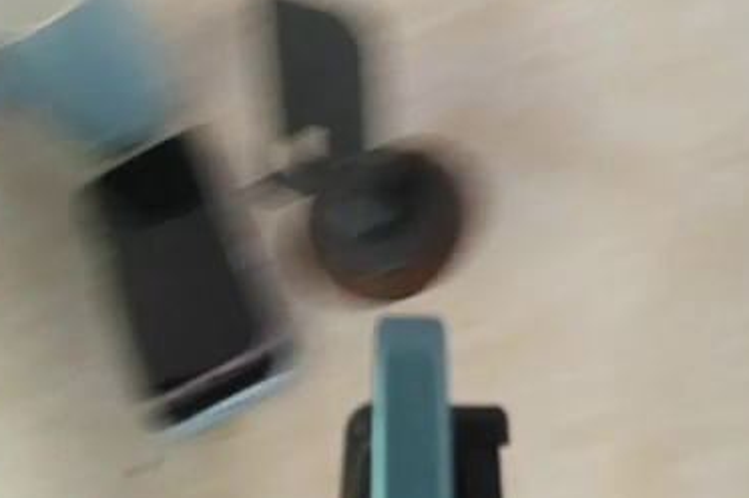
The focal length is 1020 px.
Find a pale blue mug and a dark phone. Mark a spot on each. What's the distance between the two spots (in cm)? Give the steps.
Pale blue mug: at (49, 37), depth ≈ 49.1 cm
Dark phone: at (201, 318), depth ≈ 47.4 cm
Gap in the image plane ≈ 15.8 cm
Depth gap = 49.1 - 47.4 = 1.7 cm
Straight-line distance = sqrt(gap in the image plane^2 + depth gap^2) = sqrt(15.8^2 + 1.7^2) = 15.9 cm
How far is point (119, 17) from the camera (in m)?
0.526
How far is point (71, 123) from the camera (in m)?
0.545
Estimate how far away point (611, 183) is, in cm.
48.7
